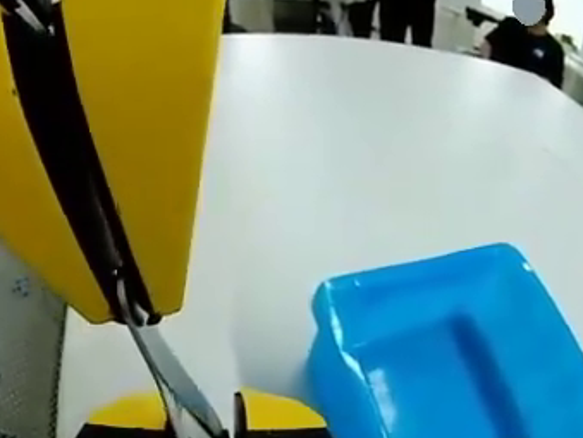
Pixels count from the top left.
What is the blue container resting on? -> The white table
Quick one: the spot at (x=320, y=189) or the table located at (x=389, y=136), which is farther out from the camera? -> the table located at (x=389, y=136)
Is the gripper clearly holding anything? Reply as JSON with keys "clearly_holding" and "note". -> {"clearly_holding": false, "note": "A slim metal piece is visible by the yellow and black fingers, but it may be part of the gripper."}
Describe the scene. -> A yellow and black gripper with a metal part reaches over a white table, where an open blue container sits at the lower right. In the background, a person in dark clothing is at the upper right, and dark-clothed legs are visible beyond the table's far edge.
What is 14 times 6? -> 84
